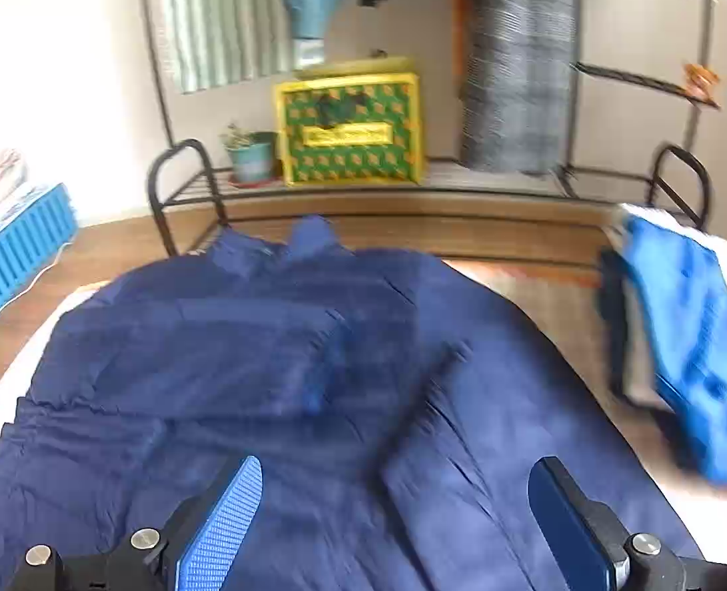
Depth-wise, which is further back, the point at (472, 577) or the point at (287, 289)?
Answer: The point at (287, 289).
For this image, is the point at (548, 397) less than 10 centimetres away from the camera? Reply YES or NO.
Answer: NO.
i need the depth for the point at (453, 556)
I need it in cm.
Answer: 20.4 centimetres.
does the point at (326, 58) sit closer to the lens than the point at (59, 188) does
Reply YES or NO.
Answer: YES.
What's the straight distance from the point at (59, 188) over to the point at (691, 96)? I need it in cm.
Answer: 255.8 centimetres.
